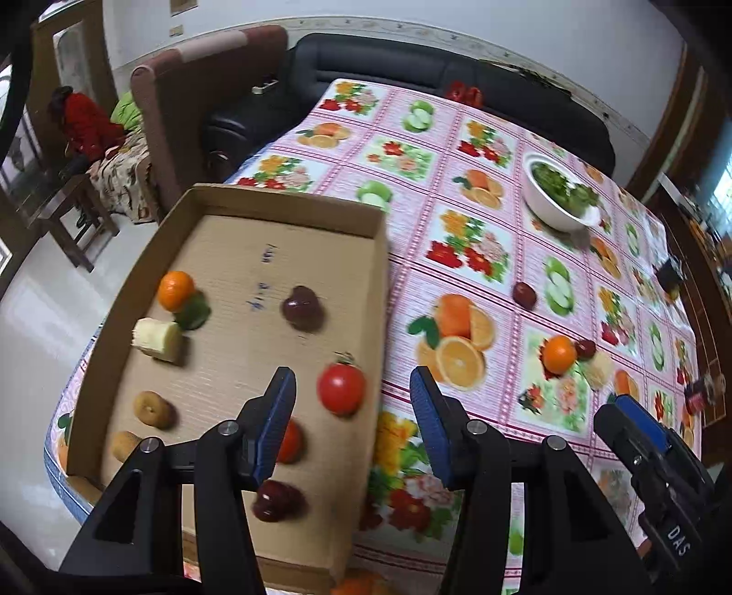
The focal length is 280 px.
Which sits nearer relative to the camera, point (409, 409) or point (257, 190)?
point (409, 409)

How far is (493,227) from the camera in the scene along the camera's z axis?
1.020 ft

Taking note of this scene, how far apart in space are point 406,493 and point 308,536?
7.5cm

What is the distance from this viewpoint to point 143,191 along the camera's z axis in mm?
1115

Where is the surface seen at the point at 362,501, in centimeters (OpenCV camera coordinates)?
(0.5, 11.1, 12.7)

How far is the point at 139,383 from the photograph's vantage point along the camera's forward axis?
0.174 meters

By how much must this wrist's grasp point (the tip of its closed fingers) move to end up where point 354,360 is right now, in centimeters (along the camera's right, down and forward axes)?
(0.2, 1.0, 7.9)

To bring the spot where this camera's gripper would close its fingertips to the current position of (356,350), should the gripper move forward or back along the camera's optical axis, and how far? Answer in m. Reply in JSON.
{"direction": "forward", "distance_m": 0.084}

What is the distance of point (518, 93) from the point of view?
0.922m

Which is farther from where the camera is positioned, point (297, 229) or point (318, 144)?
point (318, 144)

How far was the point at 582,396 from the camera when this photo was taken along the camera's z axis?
0.204 m

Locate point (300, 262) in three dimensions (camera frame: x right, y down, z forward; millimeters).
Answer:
(-47, -34, 252)

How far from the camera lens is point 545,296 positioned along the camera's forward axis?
0.264 meters

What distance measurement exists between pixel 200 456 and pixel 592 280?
44.2 cm

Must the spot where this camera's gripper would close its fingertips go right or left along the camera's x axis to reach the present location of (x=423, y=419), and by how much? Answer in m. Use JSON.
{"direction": "right", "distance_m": 0.027}

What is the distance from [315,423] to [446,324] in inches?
5.41

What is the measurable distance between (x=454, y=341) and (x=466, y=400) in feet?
0.172

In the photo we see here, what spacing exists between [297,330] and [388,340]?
0.240 feet

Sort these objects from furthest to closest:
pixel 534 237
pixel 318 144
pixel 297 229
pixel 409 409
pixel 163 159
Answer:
pixel 163 159 → pixel 318 144 → pixel 534 237 → pixel 297 229 → pixel 409 409

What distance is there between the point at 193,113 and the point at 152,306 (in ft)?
4.042

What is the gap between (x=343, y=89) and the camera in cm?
41.4

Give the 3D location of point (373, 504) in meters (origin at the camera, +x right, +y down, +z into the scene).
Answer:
(0.015, 0.139, 0.156)

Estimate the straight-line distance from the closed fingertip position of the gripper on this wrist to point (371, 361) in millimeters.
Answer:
57

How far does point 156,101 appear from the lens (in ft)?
2.322

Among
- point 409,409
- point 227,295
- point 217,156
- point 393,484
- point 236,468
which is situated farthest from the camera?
point 217,156

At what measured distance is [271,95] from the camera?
3.684ft
